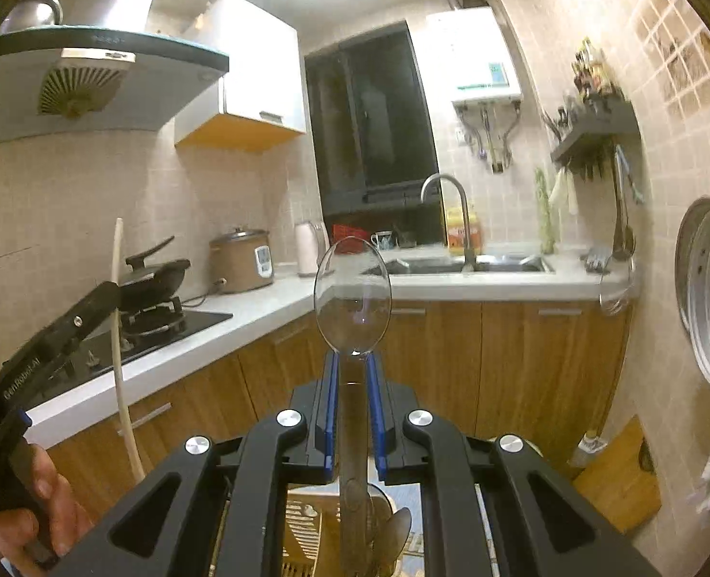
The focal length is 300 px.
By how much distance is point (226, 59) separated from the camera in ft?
2.134

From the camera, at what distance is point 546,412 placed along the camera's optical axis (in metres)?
0.795

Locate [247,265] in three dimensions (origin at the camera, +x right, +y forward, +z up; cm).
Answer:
(-42.3, 110.7, 9.1)

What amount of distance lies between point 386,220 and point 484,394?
3.341 ft

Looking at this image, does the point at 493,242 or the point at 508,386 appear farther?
the point at 493,242

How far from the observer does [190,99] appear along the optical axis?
772 mm

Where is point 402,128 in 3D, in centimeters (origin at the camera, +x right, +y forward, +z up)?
(25.1, 138.2, 83.9)

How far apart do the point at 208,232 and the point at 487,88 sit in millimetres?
1401

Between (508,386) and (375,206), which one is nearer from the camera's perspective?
(508,386)

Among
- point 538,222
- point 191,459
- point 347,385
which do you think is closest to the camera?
point 191,459

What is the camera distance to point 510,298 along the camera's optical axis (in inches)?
30.29

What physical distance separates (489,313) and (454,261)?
16.81 inches

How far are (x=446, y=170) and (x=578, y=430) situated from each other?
49.90 inches

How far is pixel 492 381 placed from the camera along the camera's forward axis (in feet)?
2.839

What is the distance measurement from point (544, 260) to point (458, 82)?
2.793ft

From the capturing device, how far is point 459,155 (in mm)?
1245

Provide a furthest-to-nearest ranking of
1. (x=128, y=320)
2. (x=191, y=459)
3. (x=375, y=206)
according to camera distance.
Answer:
(x=375, y=206) > (x=128, y=320) > (x=191, y=459)

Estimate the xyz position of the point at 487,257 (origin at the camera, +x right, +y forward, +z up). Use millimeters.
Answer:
(575, 1193, 135)

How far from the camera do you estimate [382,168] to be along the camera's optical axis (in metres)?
1.500

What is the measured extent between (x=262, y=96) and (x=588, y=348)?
1.510 metres

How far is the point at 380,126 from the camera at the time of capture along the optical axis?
1435mm

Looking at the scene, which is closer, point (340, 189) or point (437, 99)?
point (437, 99)

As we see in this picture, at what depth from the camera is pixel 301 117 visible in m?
1.250
